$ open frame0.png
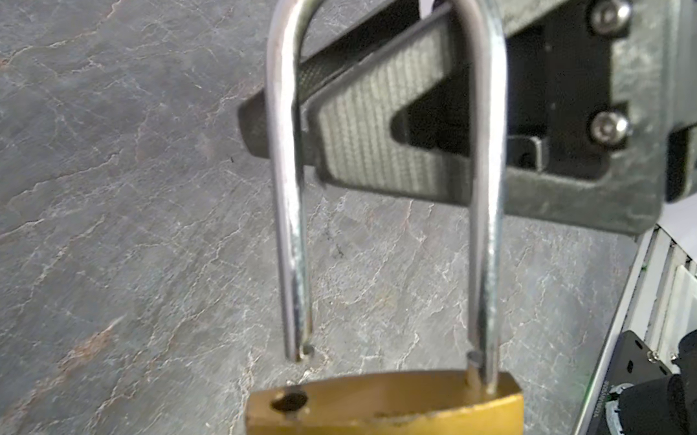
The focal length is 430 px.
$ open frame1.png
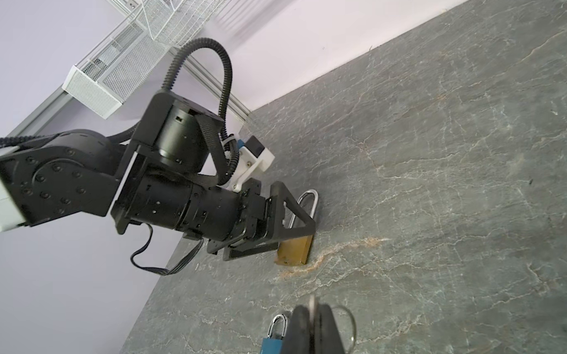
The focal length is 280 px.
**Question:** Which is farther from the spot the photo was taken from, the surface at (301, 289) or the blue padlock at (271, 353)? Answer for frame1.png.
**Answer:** surface at (301, 289)

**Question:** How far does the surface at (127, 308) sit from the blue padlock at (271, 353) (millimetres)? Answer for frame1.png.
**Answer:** 778

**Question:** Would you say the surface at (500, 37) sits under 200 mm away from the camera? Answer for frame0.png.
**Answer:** Yes.

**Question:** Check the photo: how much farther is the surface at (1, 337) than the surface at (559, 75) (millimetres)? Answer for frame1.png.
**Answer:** 344

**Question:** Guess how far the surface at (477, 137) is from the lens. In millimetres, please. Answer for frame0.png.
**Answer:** 83

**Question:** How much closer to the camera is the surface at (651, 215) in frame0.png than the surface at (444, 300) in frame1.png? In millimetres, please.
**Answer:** 146

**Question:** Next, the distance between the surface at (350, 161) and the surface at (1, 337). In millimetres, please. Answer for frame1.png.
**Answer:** 724

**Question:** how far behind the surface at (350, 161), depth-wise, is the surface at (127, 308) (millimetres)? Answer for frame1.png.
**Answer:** 289

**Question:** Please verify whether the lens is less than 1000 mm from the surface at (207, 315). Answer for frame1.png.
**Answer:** Yes.

